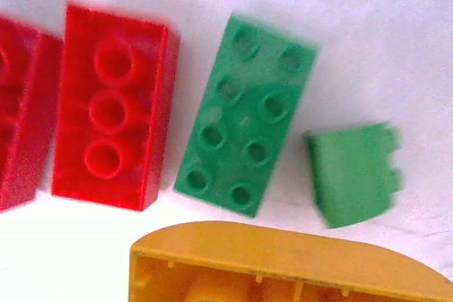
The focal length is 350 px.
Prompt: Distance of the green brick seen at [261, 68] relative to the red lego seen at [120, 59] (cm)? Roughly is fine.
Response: ~5 centimetres

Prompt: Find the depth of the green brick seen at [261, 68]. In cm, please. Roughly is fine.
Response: 12 centimetres, roughly.

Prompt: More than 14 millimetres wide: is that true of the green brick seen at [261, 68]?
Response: yes

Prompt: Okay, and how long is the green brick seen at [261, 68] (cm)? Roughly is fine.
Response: About 6 centimetres.

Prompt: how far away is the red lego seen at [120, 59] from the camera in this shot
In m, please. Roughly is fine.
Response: 0.12 metres from the camera.

